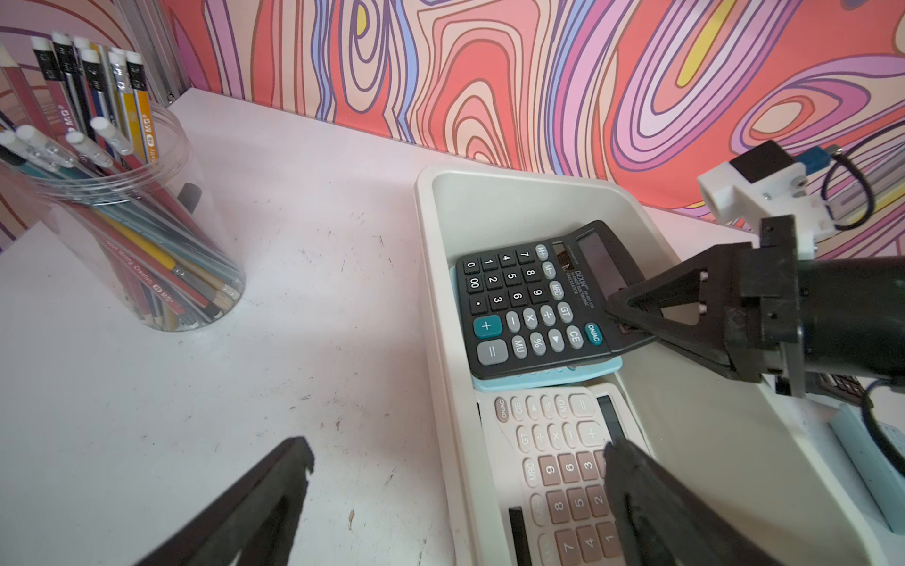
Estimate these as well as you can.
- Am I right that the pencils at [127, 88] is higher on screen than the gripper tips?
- Yes.
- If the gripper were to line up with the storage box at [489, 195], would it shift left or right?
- Right.
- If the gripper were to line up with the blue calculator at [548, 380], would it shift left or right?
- Right.
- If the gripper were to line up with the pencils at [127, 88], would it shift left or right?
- Left.
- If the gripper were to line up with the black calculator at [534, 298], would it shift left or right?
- Right.
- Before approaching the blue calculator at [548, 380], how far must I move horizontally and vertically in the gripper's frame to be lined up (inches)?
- 2.9in right, 3.6in down.
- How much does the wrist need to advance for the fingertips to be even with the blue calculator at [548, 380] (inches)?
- 5.0in.
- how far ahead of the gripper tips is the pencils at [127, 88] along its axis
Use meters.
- 0.153m.
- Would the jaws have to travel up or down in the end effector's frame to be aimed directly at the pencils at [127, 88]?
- Up.
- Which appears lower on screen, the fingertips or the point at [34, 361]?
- The fingertips.
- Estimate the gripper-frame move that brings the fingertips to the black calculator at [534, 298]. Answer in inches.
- 2.7in right, 1.9in down, 6.6in forward.
